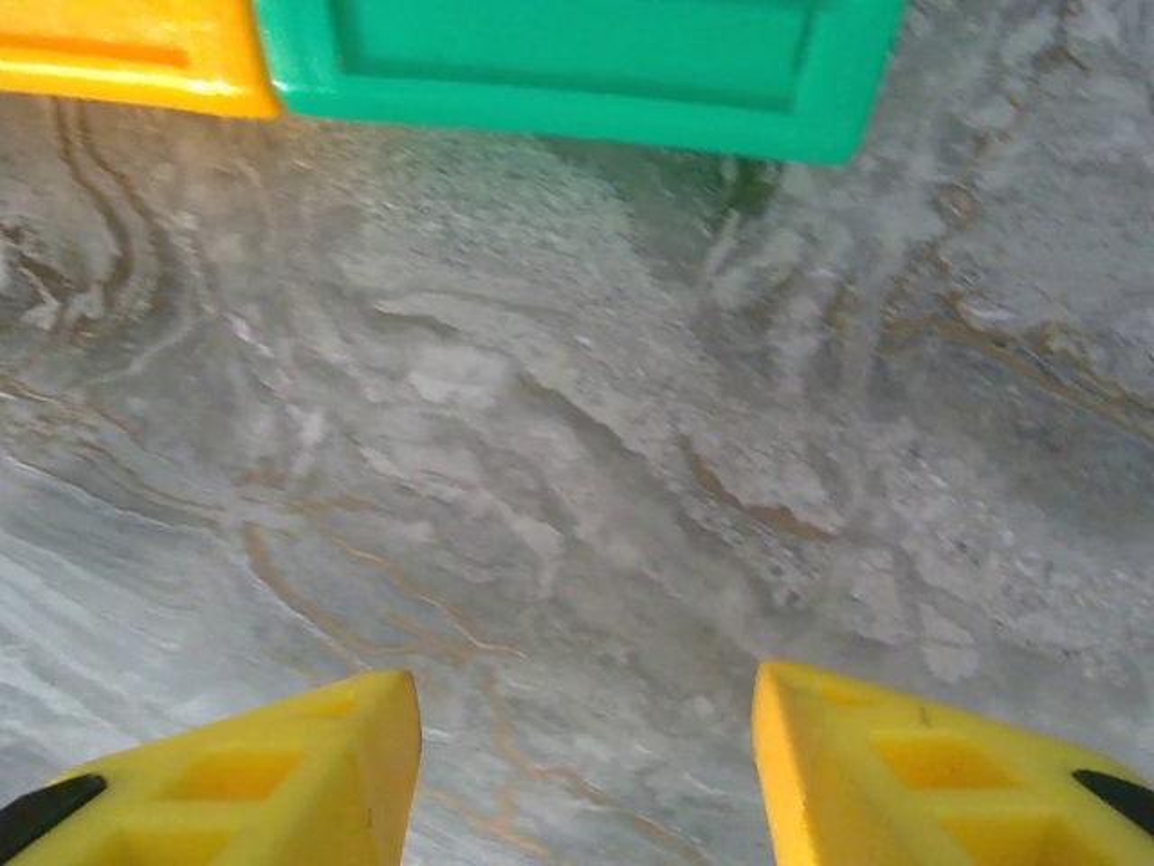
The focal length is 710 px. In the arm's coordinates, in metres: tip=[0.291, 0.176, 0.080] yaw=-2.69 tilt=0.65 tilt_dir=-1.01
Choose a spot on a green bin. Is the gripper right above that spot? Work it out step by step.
Green bin: at (577, 62)
Spot straight below the gripper: (609, 651)
Offset right in the image ~ -0.002 m
Offset up in the image ~ 0.115 m
Image right, in the arm's axes = (cos(yaw), sin(yaw)) = (cos(-2.69), sin(-2.69)) = (-0.900, -0.436)
Image up, in the arm's axes = (-sin(yaw), cos(yaw)) = (0.436, -0.900)
Move = offset right * image right + offset up * image up = -0.002 * (-0.900, -0.436) + 0.115 * (0.436, -0.900) = (0.052, -0.103) m
Target = tip + move = (0.291, 0.176) + (0.052, -0.103) = (0.343, 0.073) m
Distance to move = sqrt(0.052**2 + (-0.103)**2) = 0.115 m
Lined up (within 0.02 m)? 0.115 >= 0.02, so no
